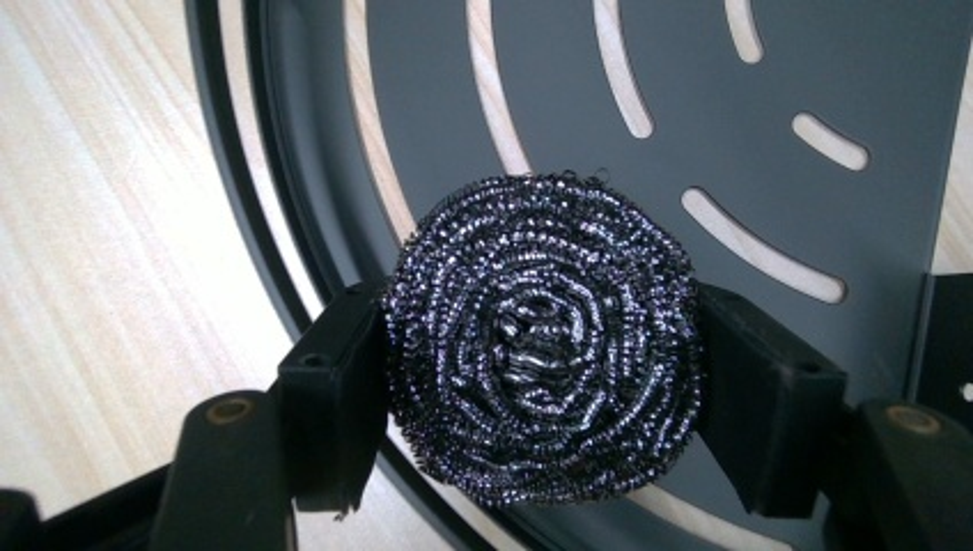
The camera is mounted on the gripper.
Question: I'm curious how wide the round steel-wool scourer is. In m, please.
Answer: Best guess: 0.046 m.

